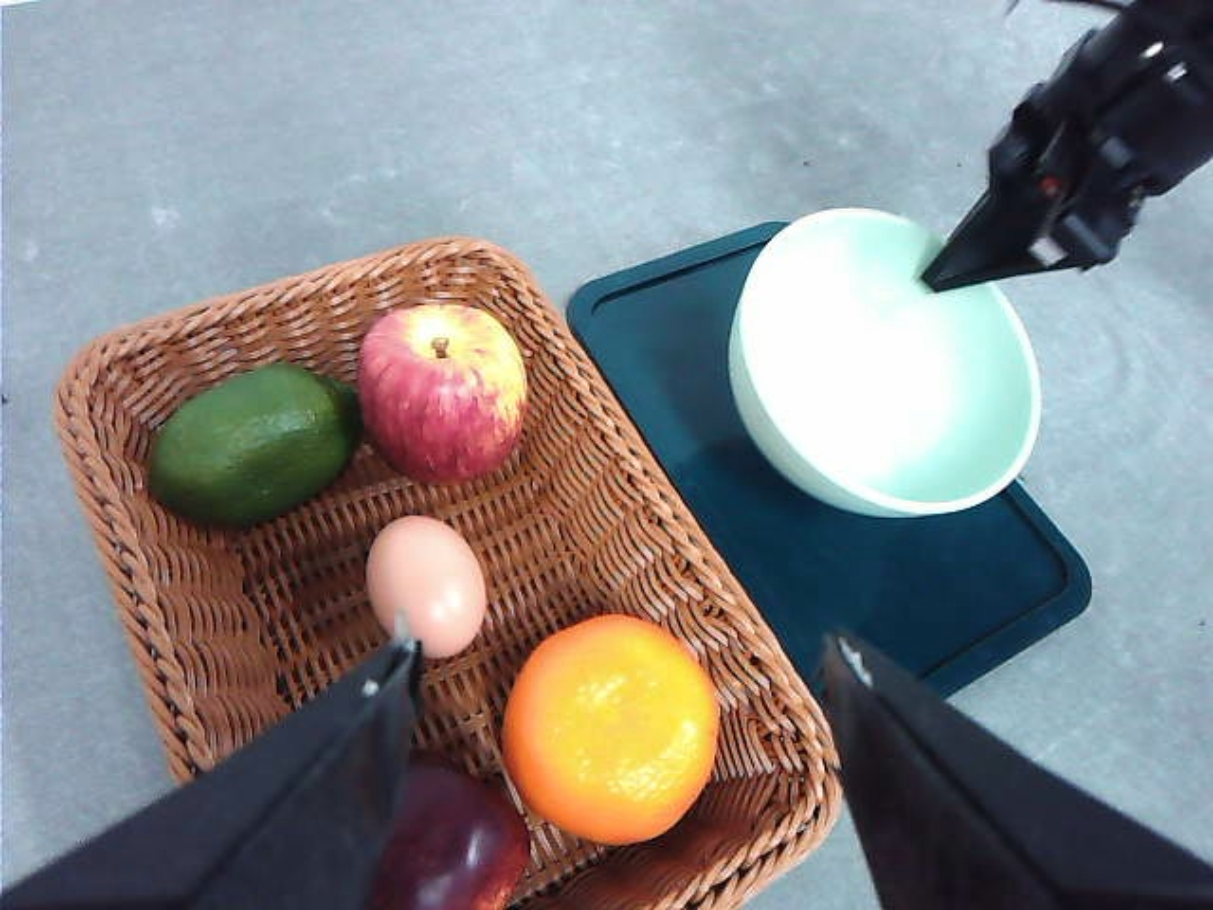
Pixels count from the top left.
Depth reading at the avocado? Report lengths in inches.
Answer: 13.2
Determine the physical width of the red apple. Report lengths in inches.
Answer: 2.7
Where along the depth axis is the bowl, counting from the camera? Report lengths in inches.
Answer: 17.2
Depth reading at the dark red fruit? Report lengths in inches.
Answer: 10.5
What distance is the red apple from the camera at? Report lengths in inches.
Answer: 13.3
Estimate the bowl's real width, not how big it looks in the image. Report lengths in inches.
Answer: 5.6
